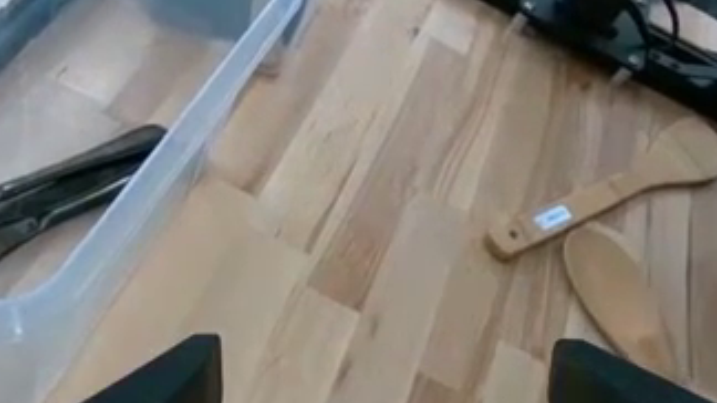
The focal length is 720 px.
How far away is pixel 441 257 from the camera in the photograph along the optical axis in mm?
492

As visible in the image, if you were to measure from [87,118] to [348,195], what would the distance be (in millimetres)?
180

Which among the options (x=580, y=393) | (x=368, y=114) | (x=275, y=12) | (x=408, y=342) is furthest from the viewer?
(x=368, y=114)

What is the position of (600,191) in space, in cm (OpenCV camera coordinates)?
(19.2, -0.7, 58.0)

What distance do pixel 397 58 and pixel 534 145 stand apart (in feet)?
0.437

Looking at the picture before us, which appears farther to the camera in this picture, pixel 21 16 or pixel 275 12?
pixel 21 16

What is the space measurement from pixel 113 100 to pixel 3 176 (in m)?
0.094

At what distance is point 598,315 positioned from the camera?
503 mm

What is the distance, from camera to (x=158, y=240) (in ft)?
1.399

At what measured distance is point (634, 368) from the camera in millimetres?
94

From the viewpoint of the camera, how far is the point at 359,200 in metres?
0.499

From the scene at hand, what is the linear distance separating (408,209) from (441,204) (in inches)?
1.09

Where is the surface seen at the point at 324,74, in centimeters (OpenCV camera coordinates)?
(-2.7, -9.8, 56.6)

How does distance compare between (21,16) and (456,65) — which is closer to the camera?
(21,16)

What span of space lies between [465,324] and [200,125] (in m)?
0.243

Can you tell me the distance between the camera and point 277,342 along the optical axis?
1.348 ft

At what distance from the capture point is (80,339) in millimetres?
370

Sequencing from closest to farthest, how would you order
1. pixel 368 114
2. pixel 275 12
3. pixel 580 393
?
1. pixel 580 393
2. pixel 275 12
3. pixel 368 114

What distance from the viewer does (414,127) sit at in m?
0.563

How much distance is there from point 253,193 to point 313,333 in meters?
0.106

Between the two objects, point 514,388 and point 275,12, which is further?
point 514,388

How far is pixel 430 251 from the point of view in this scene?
49.2cm

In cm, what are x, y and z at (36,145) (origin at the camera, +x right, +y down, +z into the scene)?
(-20.0, -3.5, 43.8)
